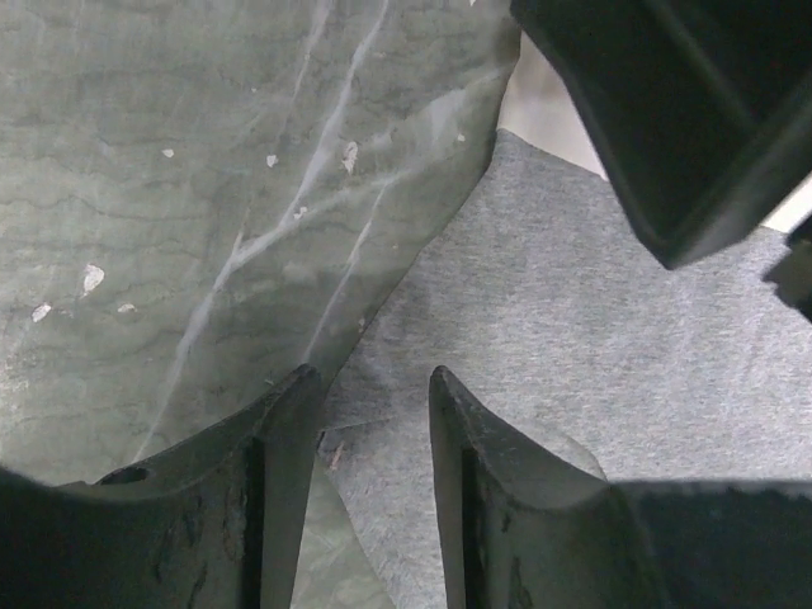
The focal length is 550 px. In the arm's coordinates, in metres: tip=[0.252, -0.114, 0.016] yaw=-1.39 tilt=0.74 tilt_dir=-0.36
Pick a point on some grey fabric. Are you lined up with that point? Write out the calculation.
Grey fabric: pixel (646, 360)
Where the gripper would land if it went straight down: (358, 361)
Error right in the picture ≈ 0.114 m
Error up in the picture ≈ -0.016 m
Picture right, in the arm's axes = (cos(yaw), sin(yaw)) = (cos(-1.39), sin(-1.39)) = (0.180, -0.984)
Picture up, in the arm's axes = (-sin(yaw), cos(yaw)) = (0.984, 0.180)
Move = error right × picture right + error up × picture up = 0.114 × (0.180, -0.984) + (-0.016) × (0.984, 0.180) = (0.005, -0.115) m
New position = tip + move = (0.252, -0.114) + (0.005, -0.115) = (0.257, -0.229) m
Distance to move = √(0.005² + (-0.115)²) = 0.115 m
Lined up (within 0.02 m)? 0.115 ≥ 0.02, so no
